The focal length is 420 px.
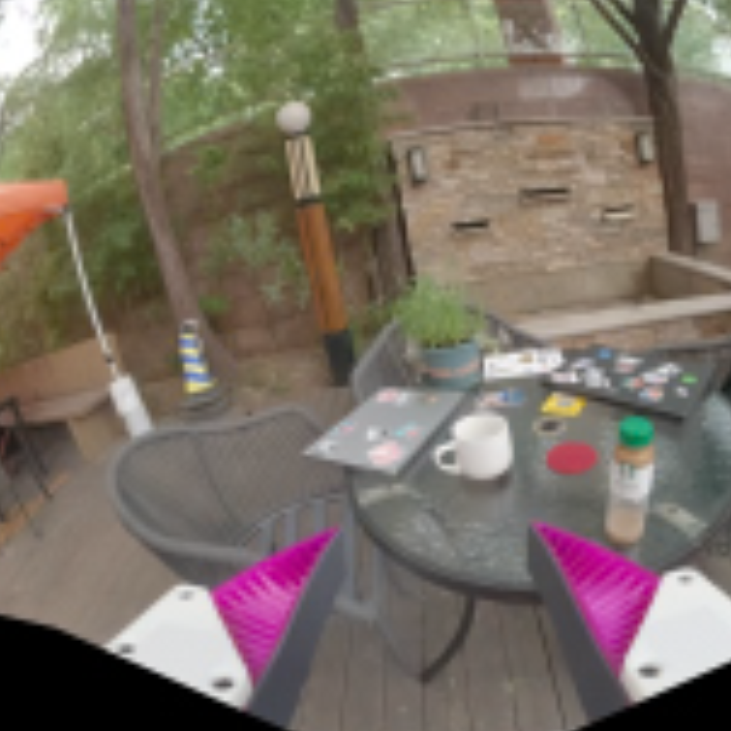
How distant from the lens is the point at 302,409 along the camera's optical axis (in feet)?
3.895

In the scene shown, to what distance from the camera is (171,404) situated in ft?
12.527

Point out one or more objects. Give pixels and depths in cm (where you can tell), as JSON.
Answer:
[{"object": "dark tray", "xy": [626, 375], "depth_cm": 79.1}, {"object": "stone wall", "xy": [544, 191], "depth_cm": 325.9}, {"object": "round glass patio table", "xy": [510, 510]}, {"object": "white mug", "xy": [481, 447], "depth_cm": 62.0}, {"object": "green cap", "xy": [636, 433], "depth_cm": 38.9}, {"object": "small red-topped cup", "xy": [573, 457], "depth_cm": 63.2}]

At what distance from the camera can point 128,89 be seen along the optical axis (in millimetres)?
2445

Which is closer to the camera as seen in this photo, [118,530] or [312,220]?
[118,530]

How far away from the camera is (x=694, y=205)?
10.113 feet

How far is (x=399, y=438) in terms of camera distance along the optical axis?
0.797m

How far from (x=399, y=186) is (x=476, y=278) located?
106.9 cm

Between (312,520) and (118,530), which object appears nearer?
(312,520)

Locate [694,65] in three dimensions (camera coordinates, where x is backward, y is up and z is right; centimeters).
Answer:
(-246.6, 323.4, 325.7)

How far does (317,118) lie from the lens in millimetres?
2825

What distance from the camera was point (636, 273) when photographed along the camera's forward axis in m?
3.377

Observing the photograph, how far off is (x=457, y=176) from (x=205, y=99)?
240.5 centimetres

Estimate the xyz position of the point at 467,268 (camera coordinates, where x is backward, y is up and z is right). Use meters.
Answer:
(-3.615, 0.863, 0.884)

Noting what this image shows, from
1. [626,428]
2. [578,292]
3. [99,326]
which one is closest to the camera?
[626,428]

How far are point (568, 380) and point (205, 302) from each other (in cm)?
367.1

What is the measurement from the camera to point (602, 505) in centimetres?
50.9

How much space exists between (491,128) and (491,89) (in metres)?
0.447
